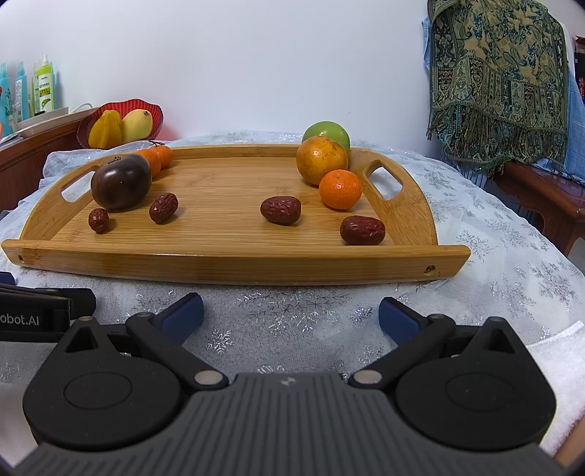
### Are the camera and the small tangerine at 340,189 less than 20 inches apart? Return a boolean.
True

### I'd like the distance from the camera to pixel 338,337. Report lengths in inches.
5.2

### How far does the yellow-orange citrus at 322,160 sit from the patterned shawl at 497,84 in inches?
26.0

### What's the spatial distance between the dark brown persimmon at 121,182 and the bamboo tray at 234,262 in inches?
5.7

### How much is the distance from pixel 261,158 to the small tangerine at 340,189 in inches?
6.6

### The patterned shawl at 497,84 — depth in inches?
18.9

